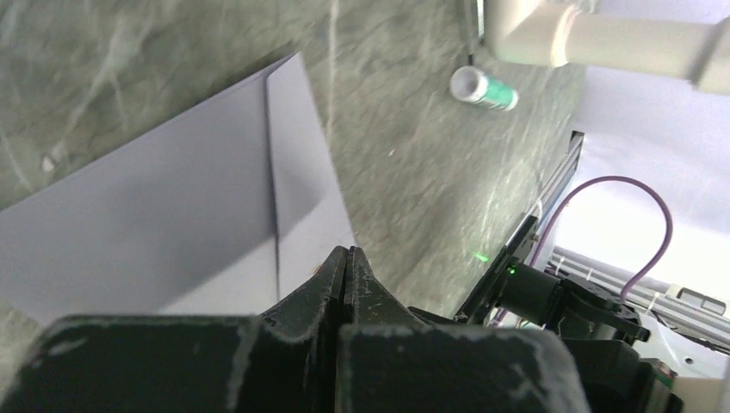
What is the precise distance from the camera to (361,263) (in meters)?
0.12

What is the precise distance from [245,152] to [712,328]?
2.802ft

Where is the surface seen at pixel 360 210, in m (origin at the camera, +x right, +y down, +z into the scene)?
(-0.002, 0.001, 0.203)

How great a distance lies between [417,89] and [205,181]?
12.7cm

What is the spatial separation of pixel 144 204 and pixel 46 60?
0.04m

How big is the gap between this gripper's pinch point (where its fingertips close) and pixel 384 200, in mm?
74

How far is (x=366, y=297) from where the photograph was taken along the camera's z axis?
0.09 m

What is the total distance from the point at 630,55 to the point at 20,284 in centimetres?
26.4

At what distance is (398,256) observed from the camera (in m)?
0.26

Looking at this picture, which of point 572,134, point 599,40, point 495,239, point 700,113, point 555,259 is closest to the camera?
point 599,40

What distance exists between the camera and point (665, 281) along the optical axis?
676 millimetres

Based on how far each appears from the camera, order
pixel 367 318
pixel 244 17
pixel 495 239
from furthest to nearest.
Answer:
pixel 495 239
pixel 244 17
pixel 367 318

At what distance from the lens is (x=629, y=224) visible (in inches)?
25.10

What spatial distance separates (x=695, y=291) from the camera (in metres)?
0.66

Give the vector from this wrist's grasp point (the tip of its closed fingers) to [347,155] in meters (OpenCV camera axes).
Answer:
(-0.002, -0.043, 0.030)

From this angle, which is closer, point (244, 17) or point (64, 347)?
point (64, 347)

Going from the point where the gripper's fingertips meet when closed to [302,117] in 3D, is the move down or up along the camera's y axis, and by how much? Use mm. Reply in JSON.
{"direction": "up", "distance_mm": 54}

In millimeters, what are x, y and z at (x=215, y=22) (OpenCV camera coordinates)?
(-45, -57, 112)

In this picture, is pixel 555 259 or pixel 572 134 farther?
pixel 555 259

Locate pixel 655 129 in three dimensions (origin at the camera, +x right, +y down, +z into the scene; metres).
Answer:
(0.412, -0.112, 0.520)

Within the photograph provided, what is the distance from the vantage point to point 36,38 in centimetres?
8.4

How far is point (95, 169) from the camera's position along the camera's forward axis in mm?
100

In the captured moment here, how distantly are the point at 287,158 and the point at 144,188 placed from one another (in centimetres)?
5.4

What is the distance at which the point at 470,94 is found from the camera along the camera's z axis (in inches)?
8.82

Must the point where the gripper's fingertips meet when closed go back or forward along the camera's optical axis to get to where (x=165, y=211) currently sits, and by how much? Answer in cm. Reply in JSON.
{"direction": "back", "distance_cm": 3.0}

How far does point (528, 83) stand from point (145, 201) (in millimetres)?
326

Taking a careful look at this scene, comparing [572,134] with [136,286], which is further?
[572,134]
